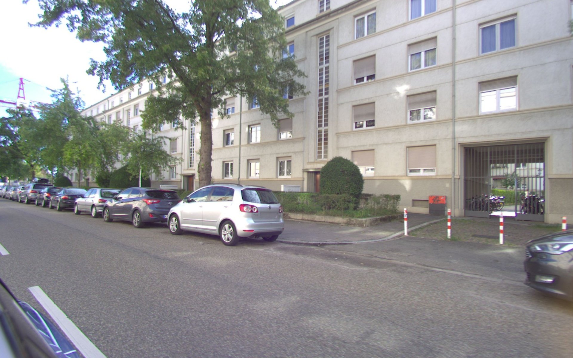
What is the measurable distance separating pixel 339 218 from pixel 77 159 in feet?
92.2

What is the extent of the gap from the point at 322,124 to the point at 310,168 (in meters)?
3.27

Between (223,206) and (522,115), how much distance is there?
1478cm

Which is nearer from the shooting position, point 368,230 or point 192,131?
point 368,230

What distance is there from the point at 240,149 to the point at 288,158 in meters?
5.64

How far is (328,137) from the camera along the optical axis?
2138 centimetres

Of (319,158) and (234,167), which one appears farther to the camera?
(234,167)

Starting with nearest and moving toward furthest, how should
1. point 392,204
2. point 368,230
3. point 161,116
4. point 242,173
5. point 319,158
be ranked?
point 368,230, point 392,204, point 161,116, point 319,158, point 242,173

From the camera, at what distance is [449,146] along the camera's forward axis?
15965mm

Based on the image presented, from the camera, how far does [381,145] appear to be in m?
18.5

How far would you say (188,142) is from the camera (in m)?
33.8

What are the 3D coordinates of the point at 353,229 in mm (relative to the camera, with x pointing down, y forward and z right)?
(1827, 10947, 2625)

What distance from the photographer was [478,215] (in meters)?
15.5

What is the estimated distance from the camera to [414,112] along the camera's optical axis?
17813 millimetres

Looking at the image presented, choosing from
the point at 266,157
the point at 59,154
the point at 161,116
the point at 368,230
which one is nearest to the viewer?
the point at 368,230

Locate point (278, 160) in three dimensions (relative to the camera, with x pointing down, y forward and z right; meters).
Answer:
(-1.43, 24.34, -0.30)

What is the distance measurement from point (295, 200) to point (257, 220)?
651 centimetres

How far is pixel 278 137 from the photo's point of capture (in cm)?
2446

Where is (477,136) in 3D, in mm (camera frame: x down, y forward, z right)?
(-2072, 15165, 9951)

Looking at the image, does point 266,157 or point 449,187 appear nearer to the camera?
point 449,187

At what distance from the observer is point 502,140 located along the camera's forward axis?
47.6 ft

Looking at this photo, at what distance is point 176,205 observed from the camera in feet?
30.0

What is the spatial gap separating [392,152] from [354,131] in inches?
116
